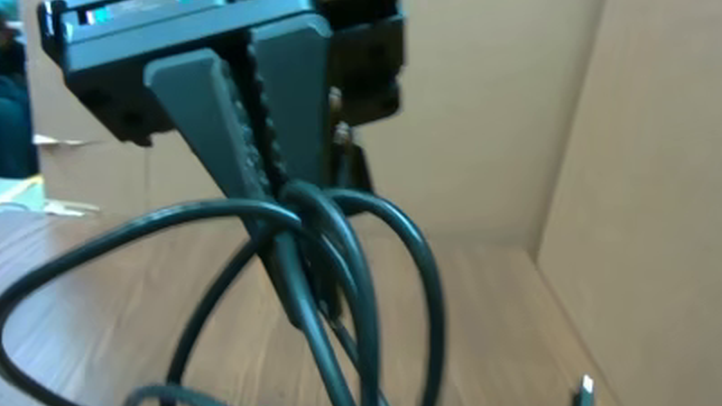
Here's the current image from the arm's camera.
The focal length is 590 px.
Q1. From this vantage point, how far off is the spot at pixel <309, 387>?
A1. About 59.4 centimetres

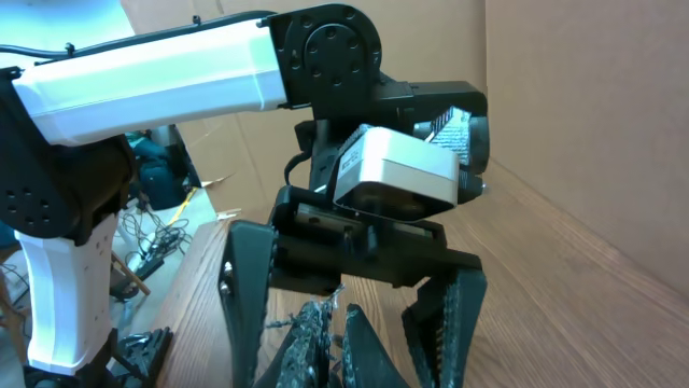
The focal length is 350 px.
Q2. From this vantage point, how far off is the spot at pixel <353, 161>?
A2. About 15.0 centimetres

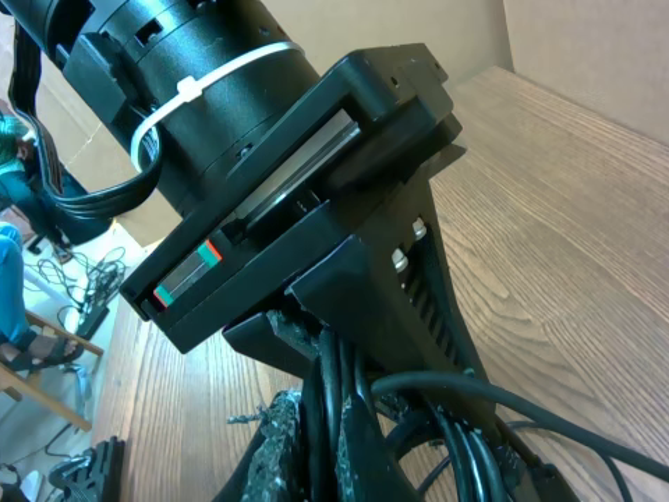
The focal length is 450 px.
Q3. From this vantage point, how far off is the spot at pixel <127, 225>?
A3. About 85.5 centimetres

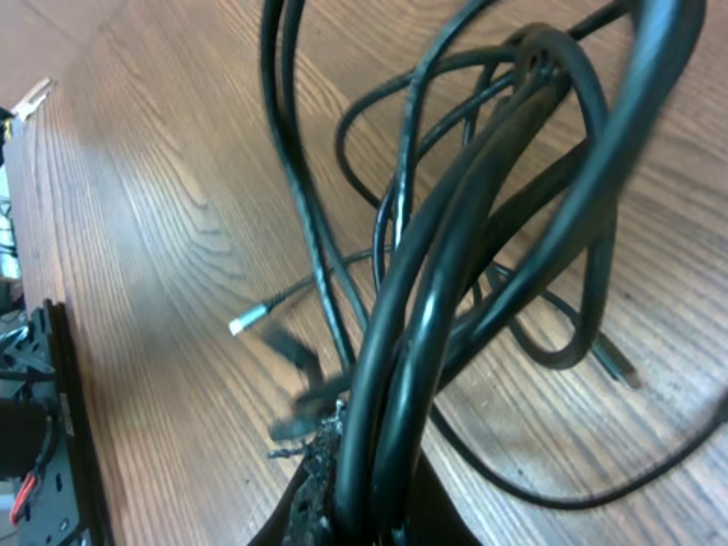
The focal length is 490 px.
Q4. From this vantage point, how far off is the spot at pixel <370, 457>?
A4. About 7.1 centimetres

